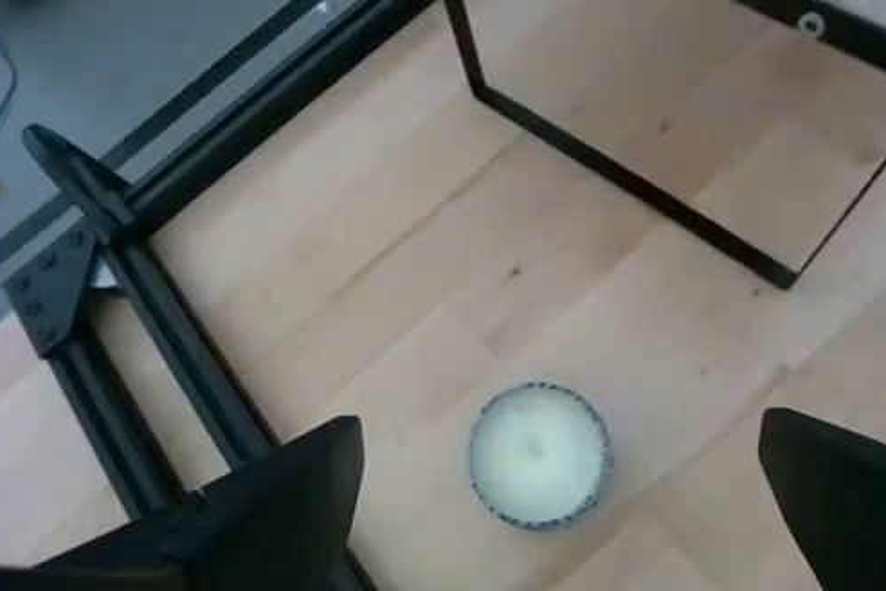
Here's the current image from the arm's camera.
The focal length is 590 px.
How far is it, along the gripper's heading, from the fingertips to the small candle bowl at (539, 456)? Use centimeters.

12.1 centimeters more.

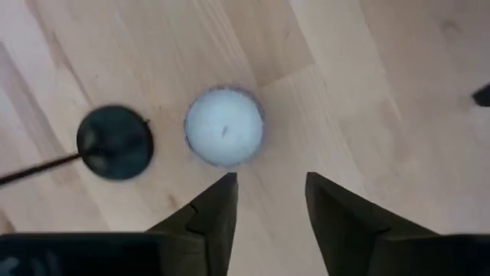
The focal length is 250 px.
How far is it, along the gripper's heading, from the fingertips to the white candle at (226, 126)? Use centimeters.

7.6 centimeters more.

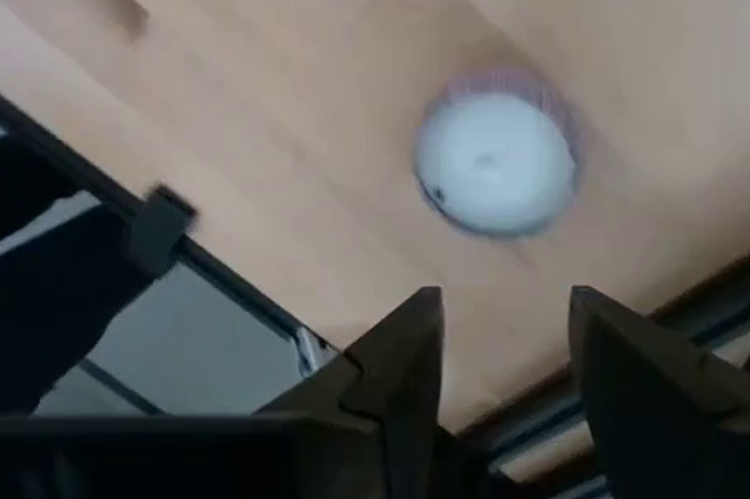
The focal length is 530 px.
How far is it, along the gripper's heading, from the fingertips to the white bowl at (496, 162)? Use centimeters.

9.0 centimeters more.

